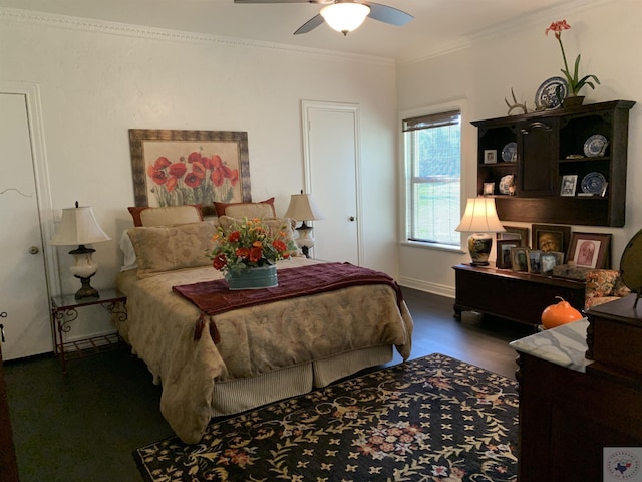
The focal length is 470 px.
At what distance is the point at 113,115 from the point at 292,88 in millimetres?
1854

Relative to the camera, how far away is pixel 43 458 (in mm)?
2418

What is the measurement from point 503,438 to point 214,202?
3.25 meters

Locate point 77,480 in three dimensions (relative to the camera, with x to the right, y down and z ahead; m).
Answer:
(-1.16, 1.14, 2.23)

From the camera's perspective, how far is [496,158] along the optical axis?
14.9ft

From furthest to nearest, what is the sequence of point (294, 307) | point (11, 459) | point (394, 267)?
point (394, 267) > point (294, 307) > point (11, 459)

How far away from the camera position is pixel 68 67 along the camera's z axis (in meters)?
3.88

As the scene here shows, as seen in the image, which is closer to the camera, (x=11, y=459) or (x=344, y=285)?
(x=11, y=459)

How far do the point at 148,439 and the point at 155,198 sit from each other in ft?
7.74

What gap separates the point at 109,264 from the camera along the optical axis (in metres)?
4.14

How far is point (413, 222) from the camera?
584 centimetres

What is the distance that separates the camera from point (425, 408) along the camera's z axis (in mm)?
2756

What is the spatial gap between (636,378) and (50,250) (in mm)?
4118

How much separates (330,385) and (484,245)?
2.10m

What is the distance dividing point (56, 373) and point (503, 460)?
3189mm

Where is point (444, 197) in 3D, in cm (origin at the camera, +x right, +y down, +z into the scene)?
(142, -50, 535)

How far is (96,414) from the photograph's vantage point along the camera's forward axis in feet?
9.43

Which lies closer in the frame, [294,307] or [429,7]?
[294,307]

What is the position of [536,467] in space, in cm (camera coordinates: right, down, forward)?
(57, 60, 123)

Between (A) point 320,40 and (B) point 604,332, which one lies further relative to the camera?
(A) point 320,40

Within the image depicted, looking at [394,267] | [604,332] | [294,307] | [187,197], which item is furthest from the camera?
[394,267]

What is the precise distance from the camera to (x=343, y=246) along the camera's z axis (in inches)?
218

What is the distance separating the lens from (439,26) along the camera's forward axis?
442 cm
